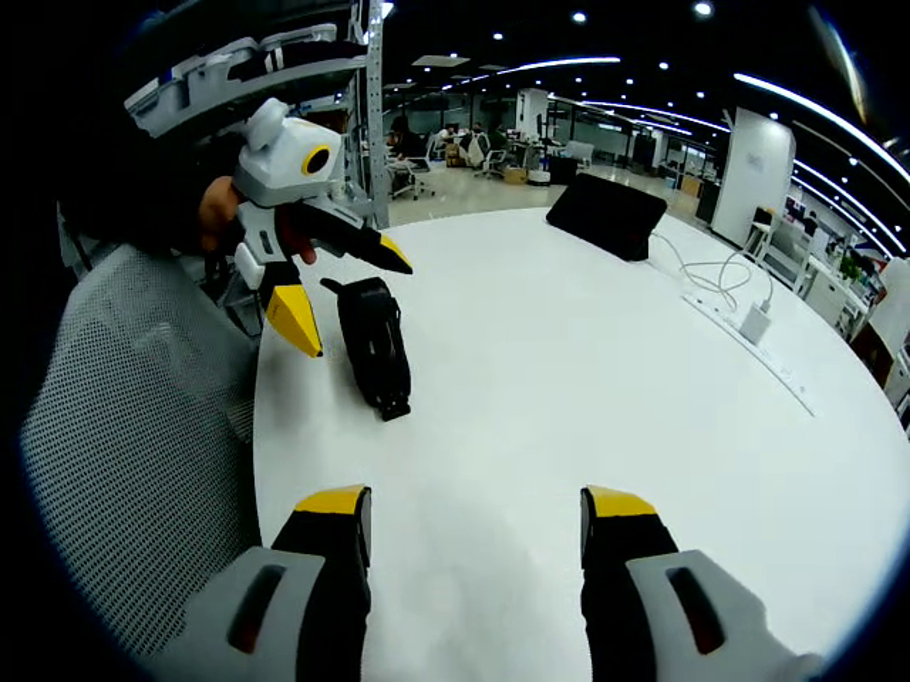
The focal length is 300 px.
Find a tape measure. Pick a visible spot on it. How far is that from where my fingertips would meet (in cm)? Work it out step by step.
Where the fingertips would meet: at (474, 486), depth ≈ 12.5 cm
Tape measure: at (373, 341), depth ≈ 22.1 cm
Ahead = object depth − fingertip depth = 22.1 − 12.5 = 9.6 cm
Right of the fingertips ≈ -7.4 cm
Down from the fingertips ≈ -6.7 cm
Total distance = √(ahead² + right² + down²) = √(9.6² + (-7.4)² + (-6.7)²) = 13.8 cm
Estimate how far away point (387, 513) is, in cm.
17.2
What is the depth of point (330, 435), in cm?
21.7
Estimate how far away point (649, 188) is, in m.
3.944
